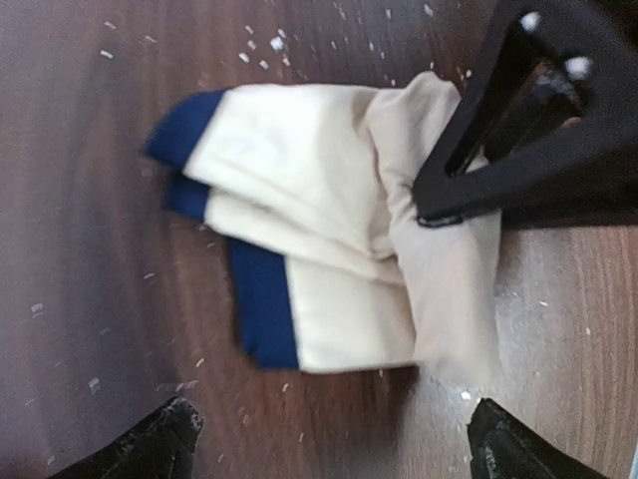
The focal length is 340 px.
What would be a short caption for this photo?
Folded cream and navy cloth on dark wood

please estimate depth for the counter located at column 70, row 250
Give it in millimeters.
Approximately 121 mm.

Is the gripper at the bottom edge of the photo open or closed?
Open

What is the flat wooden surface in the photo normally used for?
Putting things on

